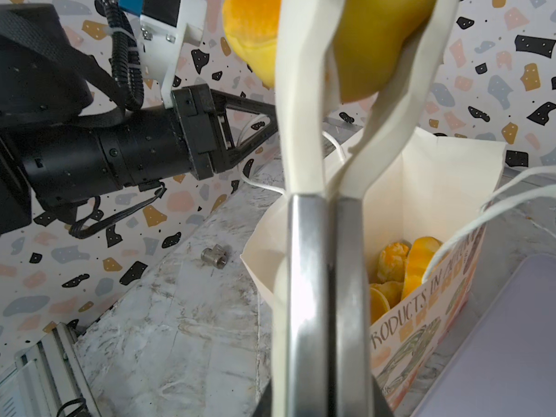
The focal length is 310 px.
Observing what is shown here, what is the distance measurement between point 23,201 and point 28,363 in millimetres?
559

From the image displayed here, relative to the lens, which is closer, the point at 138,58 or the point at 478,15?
the point at 138,58

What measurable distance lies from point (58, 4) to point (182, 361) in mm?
555

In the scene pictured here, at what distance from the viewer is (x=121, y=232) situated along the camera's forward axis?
701 mm

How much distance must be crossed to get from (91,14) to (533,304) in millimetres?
792

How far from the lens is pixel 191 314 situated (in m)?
0.574

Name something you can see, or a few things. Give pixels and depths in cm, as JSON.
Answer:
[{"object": "small metal cylinder", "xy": [214, 256], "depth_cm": 62.1}]

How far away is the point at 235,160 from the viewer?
29.2 cm

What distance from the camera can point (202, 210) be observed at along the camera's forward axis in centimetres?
80.5

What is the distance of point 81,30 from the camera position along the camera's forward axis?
0.561 metres

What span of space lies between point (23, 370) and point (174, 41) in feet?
2.143

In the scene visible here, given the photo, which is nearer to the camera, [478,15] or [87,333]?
[478,15]

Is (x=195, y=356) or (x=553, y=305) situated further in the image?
(x=195, y=356)

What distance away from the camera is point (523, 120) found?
47.7 cm

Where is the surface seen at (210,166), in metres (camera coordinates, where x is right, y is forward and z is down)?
(-0.054, 0.268, -0.033)

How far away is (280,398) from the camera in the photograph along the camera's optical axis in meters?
0.061

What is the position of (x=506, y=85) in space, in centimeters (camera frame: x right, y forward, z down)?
(38.0, 46.6, -19.3)

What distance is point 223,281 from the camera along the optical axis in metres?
0.597
